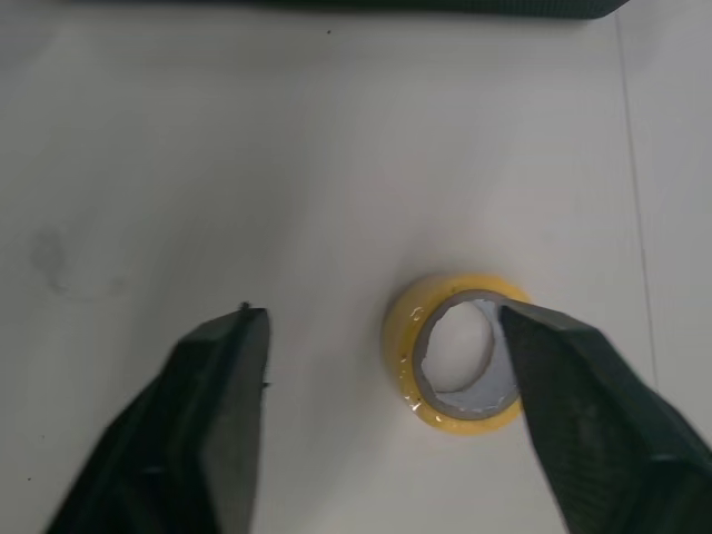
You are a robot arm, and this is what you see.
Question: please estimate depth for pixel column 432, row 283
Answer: approximately 0.111 metres

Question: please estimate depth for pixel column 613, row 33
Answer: approximately 0.137 metres

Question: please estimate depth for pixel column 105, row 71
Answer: approximately 0.103 metres

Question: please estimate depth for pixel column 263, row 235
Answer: approximately 0.110 metres

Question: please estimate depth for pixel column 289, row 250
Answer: approximately 0.111 metres

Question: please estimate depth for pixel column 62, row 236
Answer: approximately 0.101 metres

